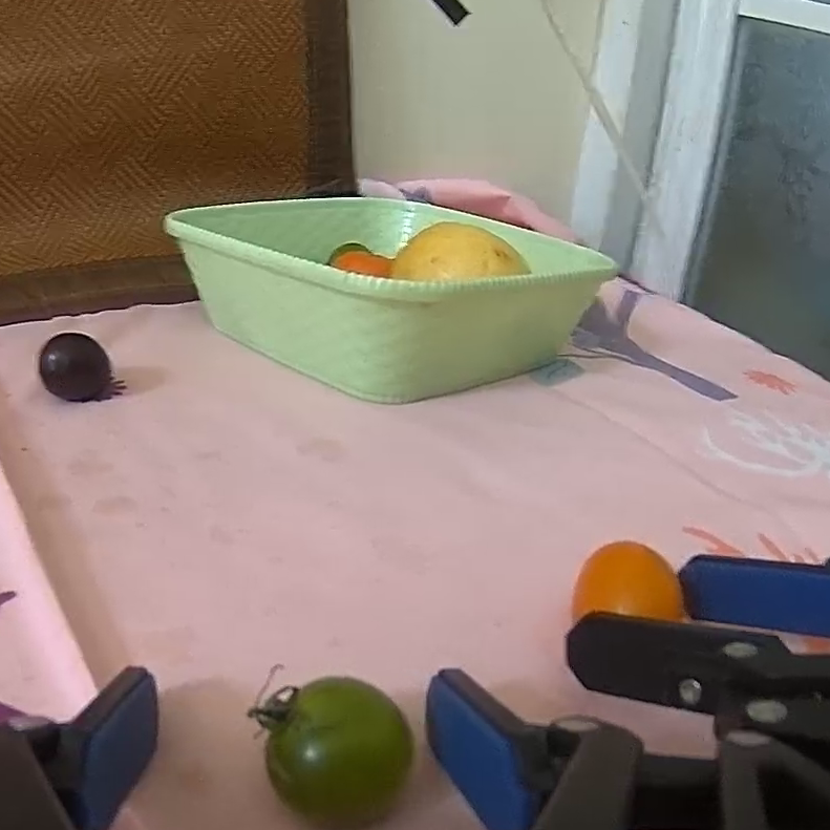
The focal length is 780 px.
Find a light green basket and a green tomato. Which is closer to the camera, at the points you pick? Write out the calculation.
Light green basket: pixel (390, 331), depth ≈ 27.8 cm
Green tomato: pixel (338, 752), depth ≈ 13.4 cm
Depths: 13.4 < 27.8
Closer: green tomato
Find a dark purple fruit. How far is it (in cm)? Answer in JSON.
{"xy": [72, 367], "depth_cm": 28.1}
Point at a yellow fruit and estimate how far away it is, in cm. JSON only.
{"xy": [459, 254], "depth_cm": 30.2}
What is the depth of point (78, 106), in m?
0.408
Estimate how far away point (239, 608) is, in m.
0.195
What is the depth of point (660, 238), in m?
0.572
